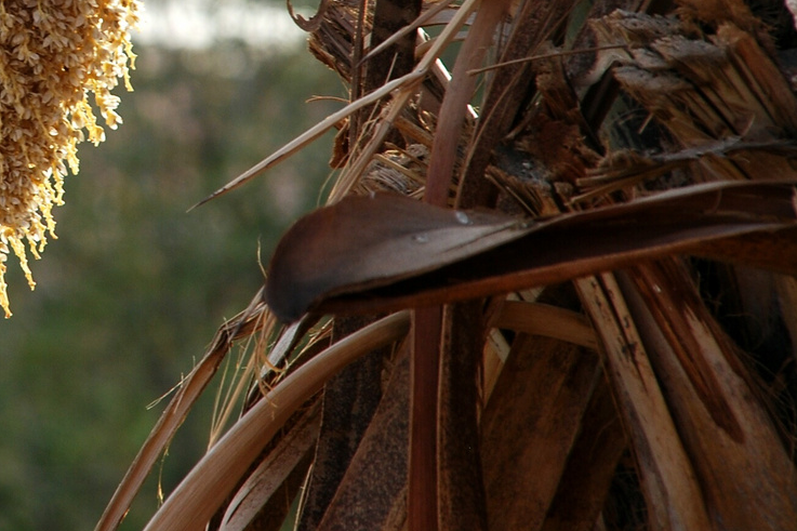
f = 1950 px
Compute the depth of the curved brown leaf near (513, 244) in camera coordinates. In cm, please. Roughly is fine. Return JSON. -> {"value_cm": 80}
